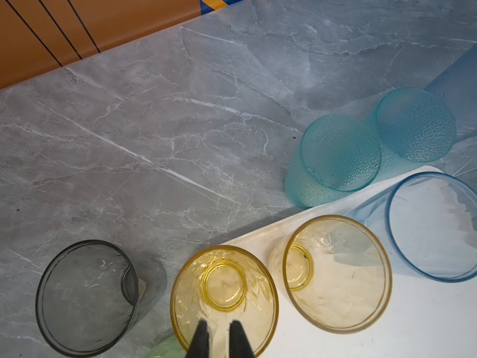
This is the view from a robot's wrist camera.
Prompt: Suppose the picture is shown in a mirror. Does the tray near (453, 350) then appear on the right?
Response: No.

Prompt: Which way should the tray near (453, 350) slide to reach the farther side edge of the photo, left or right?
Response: Left.

